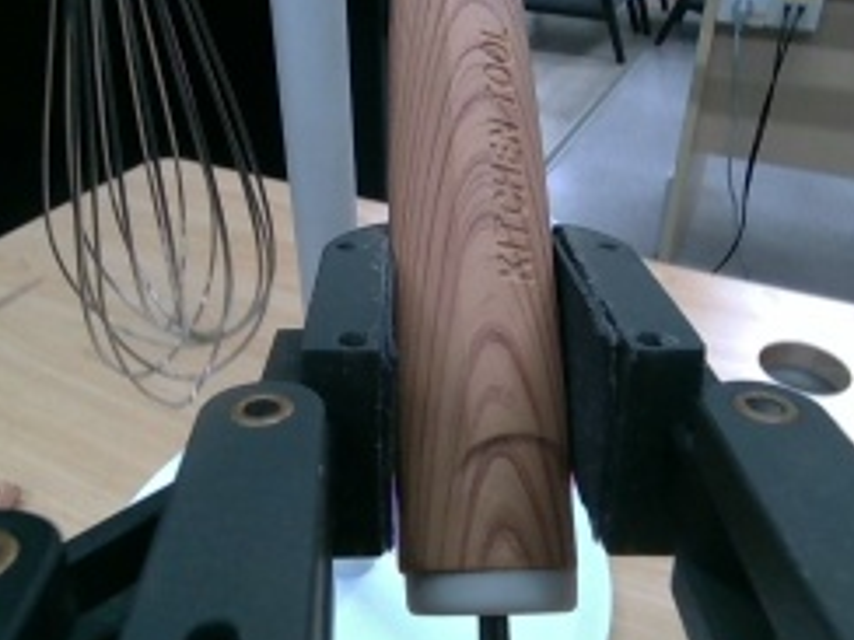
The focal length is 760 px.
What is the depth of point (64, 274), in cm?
50.2
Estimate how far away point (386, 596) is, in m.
0.299
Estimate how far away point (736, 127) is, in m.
1.483
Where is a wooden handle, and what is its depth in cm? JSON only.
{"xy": [484, 452], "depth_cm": 8.5}
